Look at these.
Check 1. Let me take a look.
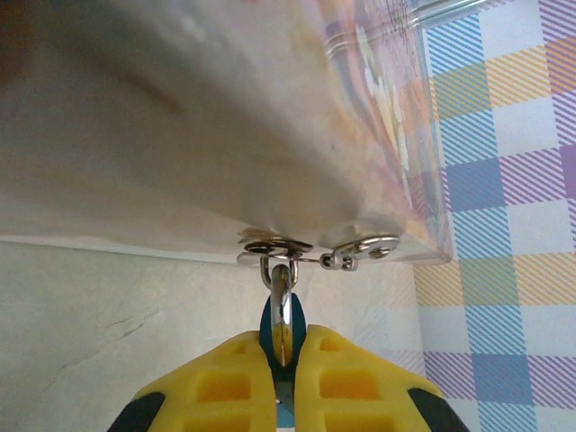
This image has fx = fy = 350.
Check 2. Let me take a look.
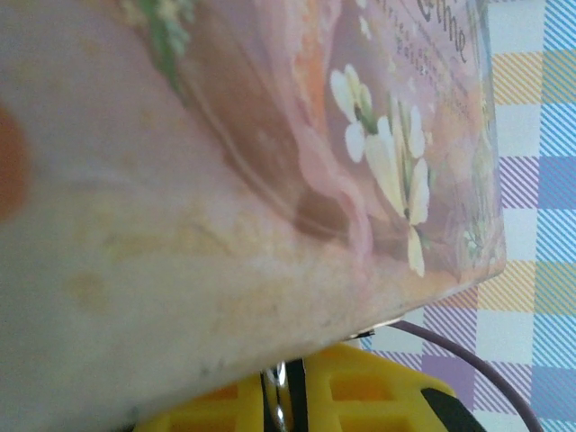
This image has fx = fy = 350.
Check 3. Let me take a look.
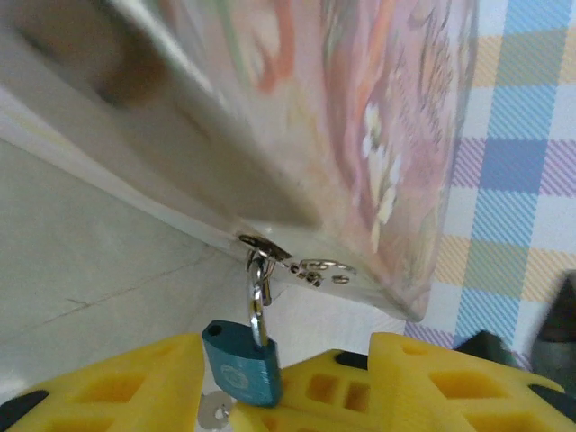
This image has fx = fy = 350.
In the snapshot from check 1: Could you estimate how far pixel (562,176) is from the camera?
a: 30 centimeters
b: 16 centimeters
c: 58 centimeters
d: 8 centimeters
c

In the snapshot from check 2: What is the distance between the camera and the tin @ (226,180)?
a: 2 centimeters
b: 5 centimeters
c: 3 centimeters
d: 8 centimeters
b

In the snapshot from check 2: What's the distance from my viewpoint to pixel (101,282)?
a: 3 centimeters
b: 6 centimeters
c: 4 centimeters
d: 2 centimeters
c

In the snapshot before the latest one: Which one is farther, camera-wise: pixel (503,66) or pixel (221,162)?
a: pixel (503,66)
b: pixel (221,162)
a

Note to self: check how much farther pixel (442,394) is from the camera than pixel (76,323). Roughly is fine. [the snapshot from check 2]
2 centimeters

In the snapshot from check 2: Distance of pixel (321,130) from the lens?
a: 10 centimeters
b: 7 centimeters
b

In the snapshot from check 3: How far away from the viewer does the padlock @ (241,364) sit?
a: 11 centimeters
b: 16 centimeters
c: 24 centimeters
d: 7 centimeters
a

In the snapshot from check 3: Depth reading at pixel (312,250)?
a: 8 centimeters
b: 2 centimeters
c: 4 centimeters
a

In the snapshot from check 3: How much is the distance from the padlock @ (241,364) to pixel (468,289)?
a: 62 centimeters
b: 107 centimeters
a

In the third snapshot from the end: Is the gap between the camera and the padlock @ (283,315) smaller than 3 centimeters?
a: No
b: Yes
a

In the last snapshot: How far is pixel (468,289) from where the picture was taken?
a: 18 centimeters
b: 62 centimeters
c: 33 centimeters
b

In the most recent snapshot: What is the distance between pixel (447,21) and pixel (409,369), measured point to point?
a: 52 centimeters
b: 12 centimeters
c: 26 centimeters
b

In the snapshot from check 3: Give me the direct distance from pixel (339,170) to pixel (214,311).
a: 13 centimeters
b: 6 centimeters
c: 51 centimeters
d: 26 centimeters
a

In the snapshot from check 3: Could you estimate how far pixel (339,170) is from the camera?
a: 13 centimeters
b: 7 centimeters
b

